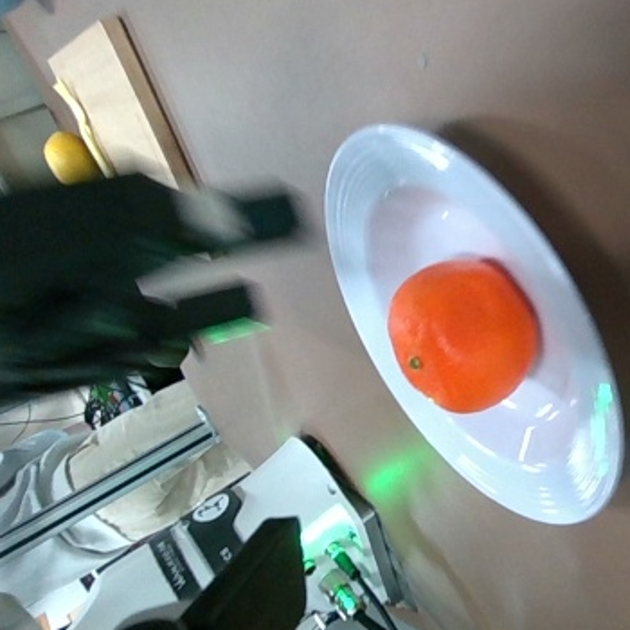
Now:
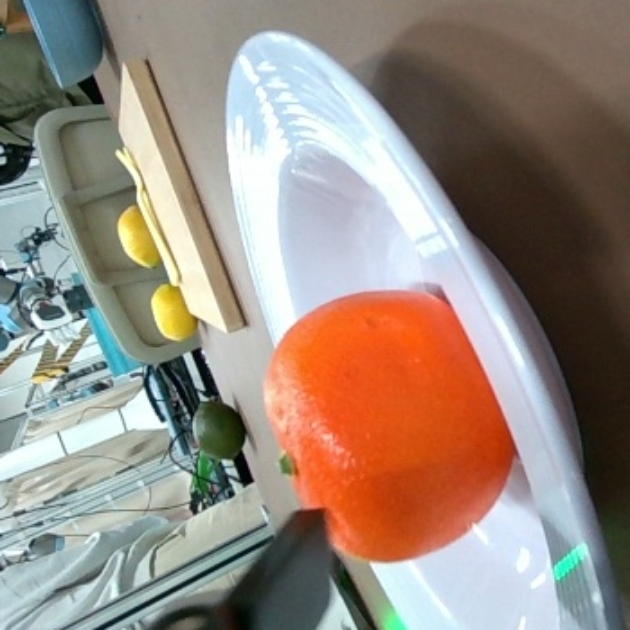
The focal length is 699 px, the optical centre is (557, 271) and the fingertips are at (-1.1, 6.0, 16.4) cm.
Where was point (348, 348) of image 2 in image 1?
[452, 299]
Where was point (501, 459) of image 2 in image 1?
[535, 357]
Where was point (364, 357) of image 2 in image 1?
[461, 303]
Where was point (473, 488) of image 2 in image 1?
[515, 374]
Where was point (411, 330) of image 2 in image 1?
[485, 289]
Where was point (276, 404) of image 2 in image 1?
[407, 328]
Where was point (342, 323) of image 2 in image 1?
[446, 285]
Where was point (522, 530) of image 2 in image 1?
[543, 395]
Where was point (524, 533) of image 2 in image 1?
[544, 396]
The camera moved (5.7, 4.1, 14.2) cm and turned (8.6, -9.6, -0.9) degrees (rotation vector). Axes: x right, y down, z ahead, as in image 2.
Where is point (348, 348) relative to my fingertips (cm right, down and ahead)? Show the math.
Match in image 1: (452, 299)
Lens distortion: small
Corrected for the turn = (452, 299) rotated by (-8.6, 9.6, 0.9) degrees = (568, 404)
Disparity in x = 568 - 348 = 220 px
Pixels from centre = 568 - 557 = 11 px
Depth = (focal length * move right - pixels from centre * move ahead) / disparity = (699 * 5.7 - 11 * 14.2) / 220 = (3984.3 - 156.2) / 220 = 3828.1 / 220 = 17.4 cm
Right of the camera = (x - centre x) * depth / focal length = (348 - 557) * 17.4 / 699 = -5.2 cm
Down from the camera = (y - centre y) * depth / focal length = (348 - 271) * 17.4 / 699 = 1.9 cm
From the fingertips = (right, down, depth) - fingertips = (-5.2, 1.9, 17.4) - (-1.1, 6.0, 16.4) = (-4.1, -4.1, 1.0) cm
If I closed now, would that point be between the fingertips? no
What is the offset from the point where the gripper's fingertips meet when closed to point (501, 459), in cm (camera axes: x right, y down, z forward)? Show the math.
Match in image 1: (535, 357)
Lens distortion: small
Corrected for the turn = (535, 357) rotated by (-8.6, 9.6, 0.9) degrees = (652, 468)
Disparity in x = 652 - 501 = 151 px
Pixels from centre = 652 - 557 = 95 px
Depth = (focal length * move right - pixels from centre * move ahead) / disparity = (699 * 5.7 - 95 * 14.2) / 151 = (3984.3 - 1349) / 151 = 2635.3 / 151 = 17.5 cm
Right of the camera = (x - centre x) * depth / focal length = (501 - 557) * 17.5 / 699 = -1.4 cm
Down from the camera = (y - centre y) * depth / focal length = (459 - 271) * 17.5 / 699 = 4.7 cm
From the fingertips = (right, down, depth) - fingertips = (-1.4, 4.7, 17.5) - (-1.1, 6.0, 16.4) = (-0.3, -1.3, 1.1) cm
If I closed now, would that point be between the fingertips? maybe
